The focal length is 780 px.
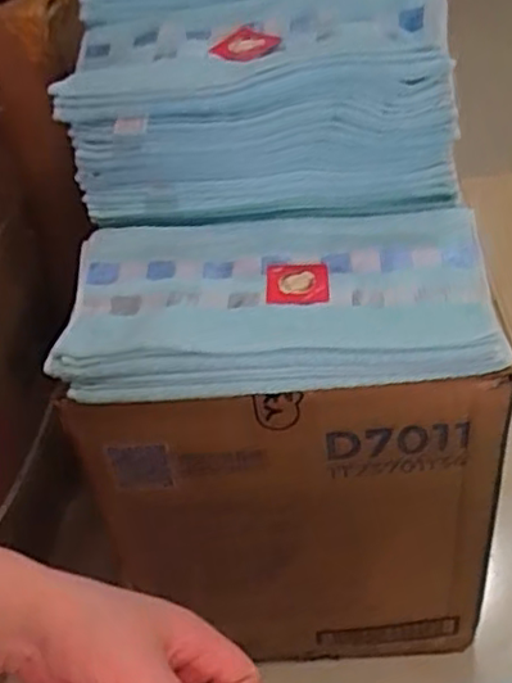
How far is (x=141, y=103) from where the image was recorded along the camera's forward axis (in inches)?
26.76

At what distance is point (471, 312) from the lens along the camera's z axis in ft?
1.908

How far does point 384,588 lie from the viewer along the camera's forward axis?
76.1 centimetres

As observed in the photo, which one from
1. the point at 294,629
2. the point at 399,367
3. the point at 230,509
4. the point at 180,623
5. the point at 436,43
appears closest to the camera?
the point at 180,623

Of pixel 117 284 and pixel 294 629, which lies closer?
pixel 117 284

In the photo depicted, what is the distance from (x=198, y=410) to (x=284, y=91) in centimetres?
27.4

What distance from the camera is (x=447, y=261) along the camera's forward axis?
24.76 inches

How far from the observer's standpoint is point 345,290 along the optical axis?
62.9cm

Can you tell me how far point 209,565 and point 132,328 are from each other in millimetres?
284

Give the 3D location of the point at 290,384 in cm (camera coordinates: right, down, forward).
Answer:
(2.7, 3.3, 59.0)

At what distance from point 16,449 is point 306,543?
0.307m

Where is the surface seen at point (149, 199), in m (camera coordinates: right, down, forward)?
(-0.098, -0.129, 0.729)

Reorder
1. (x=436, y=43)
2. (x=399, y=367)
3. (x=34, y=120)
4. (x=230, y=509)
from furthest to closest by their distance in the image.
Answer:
1. (x=34, y=120)
2. (x=230, y=509)
3. (x=436, y=43)
4. (x=399, y=367)

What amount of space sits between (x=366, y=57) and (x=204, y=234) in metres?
0.201

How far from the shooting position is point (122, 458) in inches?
25.84

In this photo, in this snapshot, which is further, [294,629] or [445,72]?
[294,629]

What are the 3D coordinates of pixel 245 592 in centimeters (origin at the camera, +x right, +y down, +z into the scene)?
(-1.0, 25.8, 78.1)

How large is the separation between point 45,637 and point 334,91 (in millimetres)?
491

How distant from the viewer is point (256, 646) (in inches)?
32.43

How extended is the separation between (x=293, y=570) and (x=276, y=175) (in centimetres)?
37.8

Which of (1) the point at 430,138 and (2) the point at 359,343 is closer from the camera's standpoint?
(2) the point at 359,343

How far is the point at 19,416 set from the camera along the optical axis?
0.791m

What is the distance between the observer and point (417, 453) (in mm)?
633
